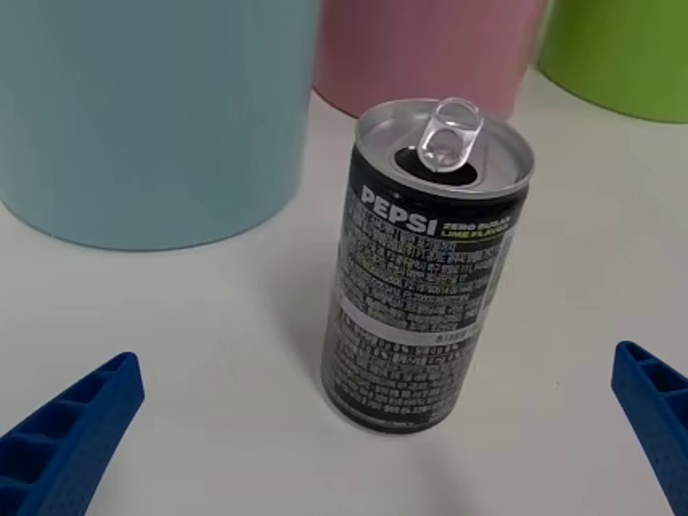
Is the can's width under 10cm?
Yes.

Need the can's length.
~11.3cm.

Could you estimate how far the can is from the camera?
~16.6cm.

